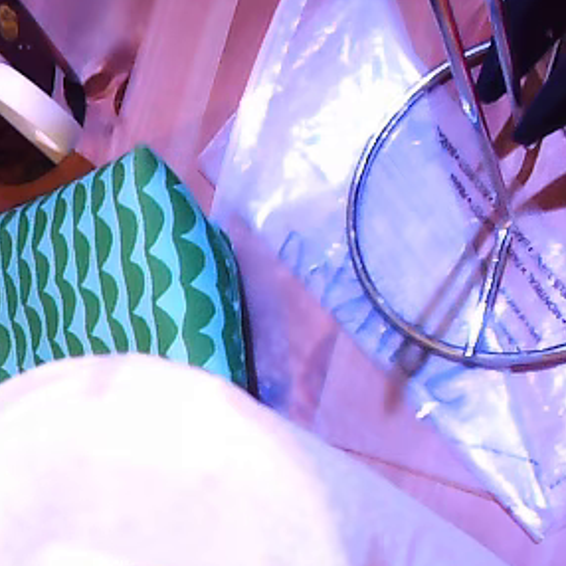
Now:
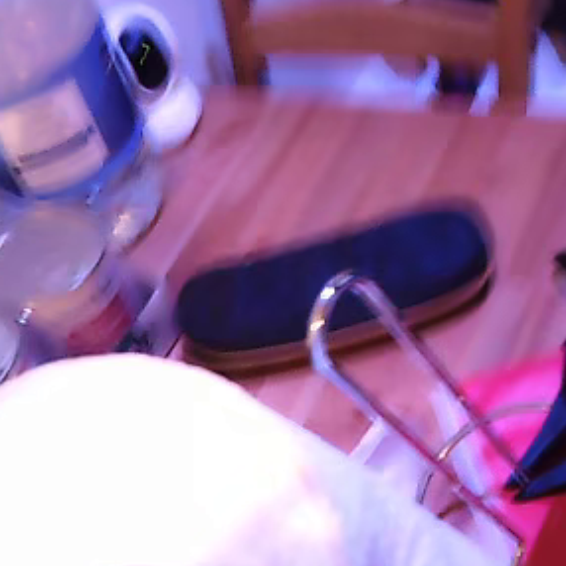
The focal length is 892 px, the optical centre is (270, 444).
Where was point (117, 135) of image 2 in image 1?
out of view
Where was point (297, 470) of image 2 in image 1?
moved
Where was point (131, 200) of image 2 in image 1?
out of view
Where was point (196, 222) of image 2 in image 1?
out of view
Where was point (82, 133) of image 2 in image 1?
out of view
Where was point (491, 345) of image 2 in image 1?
out of view
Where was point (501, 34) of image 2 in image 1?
out of view
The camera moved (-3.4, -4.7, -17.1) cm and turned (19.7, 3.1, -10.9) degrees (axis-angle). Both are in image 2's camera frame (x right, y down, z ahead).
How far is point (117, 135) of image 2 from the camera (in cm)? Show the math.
In image 1: out of view, so can't triangulate
Depth ≈ 72.7 cm
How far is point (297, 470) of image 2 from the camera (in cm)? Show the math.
In image 1: it moved, so can't triangulate
Depth ≈ 12.4 cm
